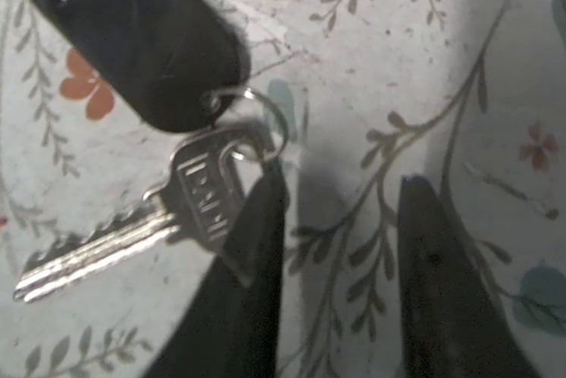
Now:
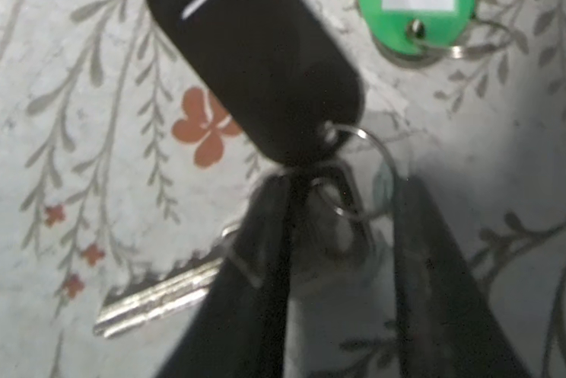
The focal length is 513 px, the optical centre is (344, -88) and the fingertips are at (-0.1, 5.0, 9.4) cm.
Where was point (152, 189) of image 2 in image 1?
[47, 149]
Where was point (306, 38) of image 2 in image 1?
[184, 11]
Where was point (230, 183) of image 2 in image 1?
[125, 130]
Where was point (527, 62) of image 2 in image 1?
out of view
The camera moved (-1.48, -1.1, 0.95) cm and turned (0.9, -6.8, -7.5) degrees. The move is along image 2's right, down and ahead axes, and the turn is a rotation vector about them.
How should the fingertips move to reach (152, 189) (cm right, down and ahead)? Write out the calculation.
Same point in image 1: (47, 149)
Lens distortion: small
Corrected for the turn = (47, 149) rotated by (-0.9, 6.8, 7.5) degrees = (95, 109)
Disparity in y = 109 - 189 = -80 px
Pixels from centre = 109 - (-88) = 197 px
Depth = (focal length * move down - pixels from centre * move ahead) / disparity = (513 * (-1.1) - 197 * 0.95) / (-80) = (-564.3 - 187.15) / (-80) = -751.45 / (-80) = 9.4 cm
Right of the camera ~ -3.5 cm
Down from the camera ~ 4.7 cm
Offset = (right, down, depth) - fingertips = (-3.5, 4.7, 9.4) - (-0.1, 5.0, 9.4) = (-3.4, -0.3, 0.0) cm
Between the fingers? maybe
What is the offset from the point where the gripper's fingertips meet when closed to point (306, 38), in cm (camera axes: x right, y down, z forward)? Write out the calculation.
Same point in image 1: (184, 11)
Lens distortion: small
Corrected for the turn = (184, 11) rotated by (-0.9, 6.8, 7.5) degrees = (237, -1)
Disparity in x = 237 - 306 = -69 px
Pixels from centre = 237 - 344 = -107 px
Depth = (focal length * move right - pixels from centre * move ahead) / disparity = (513 * (-1.48) - (-107) * 0.95) / (-69) = (-759.24 - (-101.65)) / (-69) = -657.59 / (-69) = 9.5 cm
Right of the camera = (x - centre x) * depth / focal length = (306 - 344) * 9.5 / 513 = -0.7 cm
Down from the camera = (y - centre y) * depth / focal length = (38 - (-88)) * 9.5 / 513 = 2.3 cm
Offset = (right, down, depth) - fingertips = (-0.7, 2.3, 9.5) - (-0.1, 5.0, 9.4) = (-0.6, -2.7, 0.1) cm
Between the fingers? no
